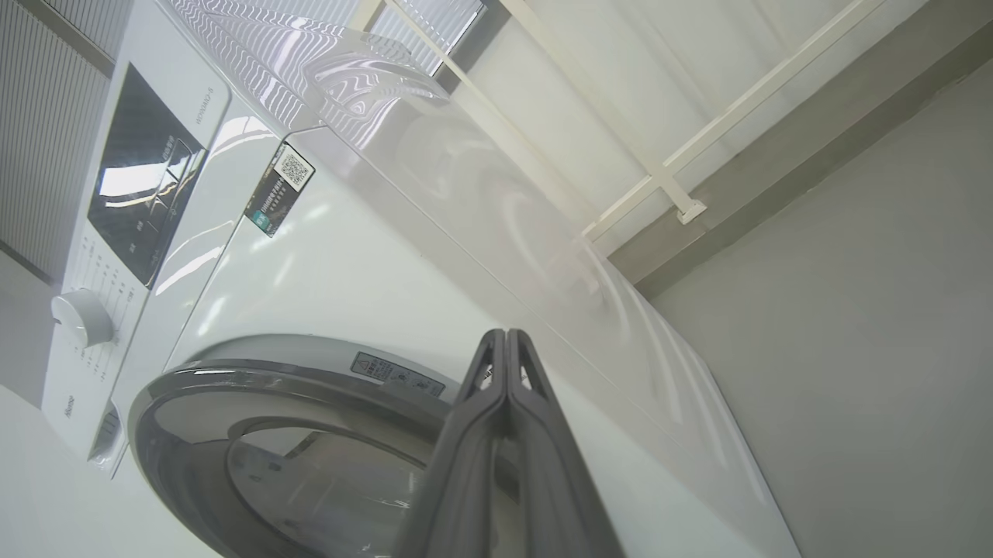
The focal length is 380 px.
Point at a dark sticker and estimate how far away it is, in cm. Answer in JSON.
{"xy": [370, 365], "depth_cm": 29.4}
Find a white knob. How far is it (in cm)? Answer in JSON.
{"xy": [77, 308], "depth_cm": 31.8}
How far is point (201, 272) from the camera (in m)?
0.28
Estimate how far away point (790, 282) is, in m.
0.76
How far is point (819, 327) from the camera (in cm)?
65.1
